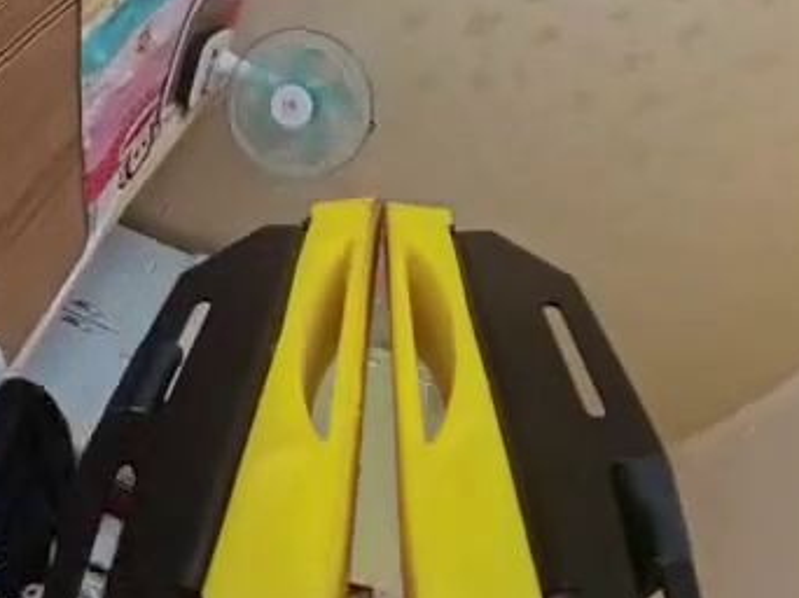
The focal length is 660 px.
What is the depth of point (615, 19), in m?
1.37
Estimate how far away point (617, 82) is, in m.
1.47
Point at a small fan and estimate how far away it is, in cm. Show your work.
Position in the image: (300, 101)
Edges: (255, 44), (343, 165)
Span in the image = √((343 − 255)² + (165 − 44)²) = 150 px
True span ≈ 33.1 cm
Distance = focal length × true span ÷ span in the image = 660 × 33.1 ÷ 150 = 145.6 cm
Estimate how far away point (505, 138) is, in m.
1.66
